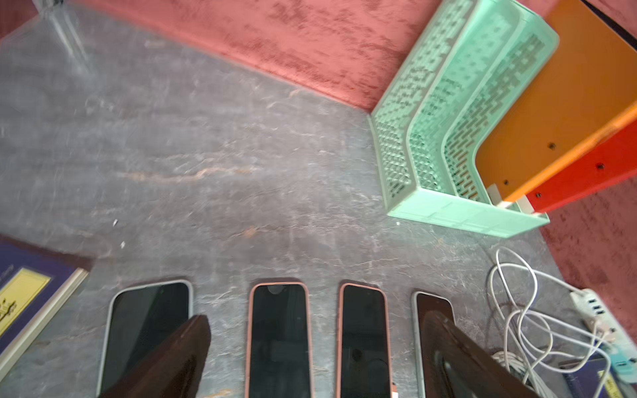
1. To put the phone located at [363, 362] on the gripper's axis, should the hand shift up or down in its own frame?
Go down.
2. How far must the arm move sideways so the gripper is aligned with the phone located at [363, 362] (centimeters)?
6.1 centimeters right, more or less.
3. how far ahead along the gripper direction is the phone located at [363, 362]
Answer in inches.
4.0 inches ahead.
